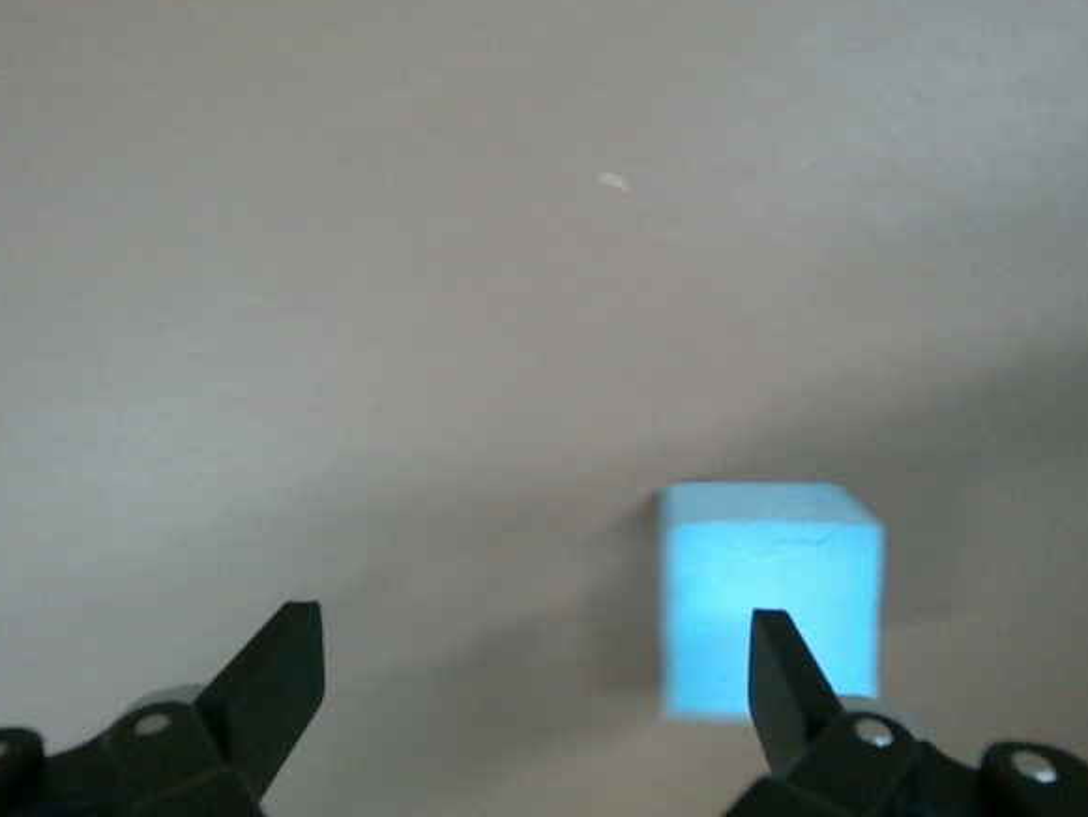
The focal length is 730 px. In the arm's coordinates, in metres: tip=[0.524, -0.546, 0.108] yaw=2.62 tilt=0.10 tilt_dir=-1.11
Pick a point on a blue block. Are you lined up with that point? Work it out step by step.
Blue block: at (746, 546)
Where the gripper would land: (582, 524)
Offset right in the image ≈ 0.056 m
Offset up in the image ≈ 0.007 m (measured parallel to the ground, though from here the point appears below the landing spot)
Image right, in the arm's axes = (cos(yaw), sin(yaw)) = (cos(2.62), sin(2.62)) = (-0.867, 0.498)
Image up, in the arm's axes = (-sin(yaw), cos(yaw)) = (-0.498, -0.867)
Move = offset right × image right + offset up × image up = 0.056 × (-0.867, 0.498) + 0.007 × (-0.498, -0.867) = (-0.052, 0.022) m
Goal = tip + move = (0.524, -0.546) + (-0.052, 0.022) = (0.472, -0.524) m
Length of the move = √((-0.052)² + 0.022²) = 0.056 m
Lined up (within 0.02 m)? 0.056 ≥ 0.02, so no
